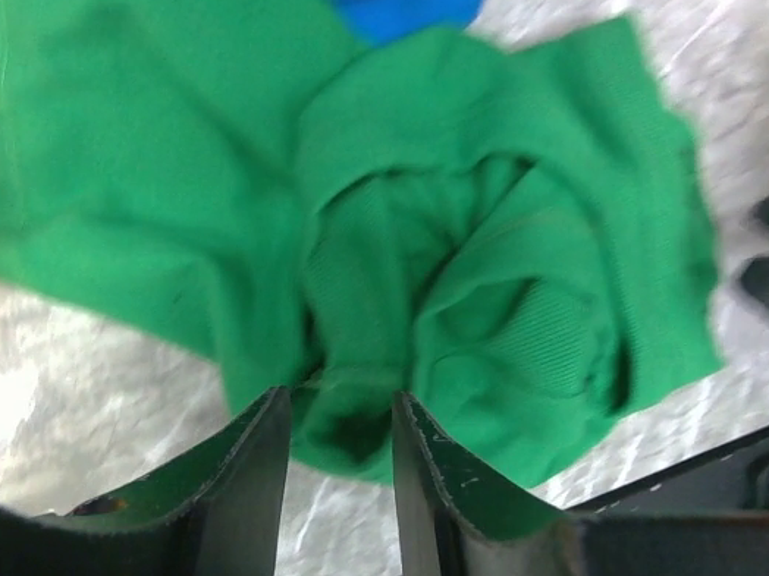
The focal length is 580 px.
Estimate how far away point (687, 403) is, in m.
0.326
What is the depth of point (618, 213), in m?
0.199
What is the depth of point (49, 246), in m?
0.179
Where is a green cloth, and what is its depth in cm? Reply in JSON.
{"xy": [455, 220], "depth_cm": 20.0}
